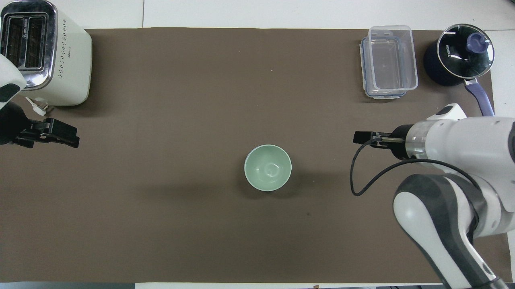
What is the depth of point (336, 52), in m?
0.891
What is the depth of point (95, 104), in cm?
87.8
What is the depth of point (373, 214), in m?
0.839
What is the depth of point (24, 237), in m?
0.822
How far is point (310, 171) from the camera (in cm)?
84.6
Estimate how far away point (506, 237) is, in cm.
81.9
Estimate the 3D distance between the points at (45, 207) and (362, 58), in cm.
108.6
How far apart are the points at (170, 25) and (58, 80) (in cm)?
37.0
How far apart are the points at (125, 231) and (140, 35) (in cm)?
62.1
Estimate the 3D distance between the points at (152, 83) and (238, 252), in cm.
59.1
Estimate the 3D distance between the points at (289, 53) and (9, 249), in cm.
103.5
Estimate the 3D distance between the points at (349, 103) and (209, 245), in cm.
61.5
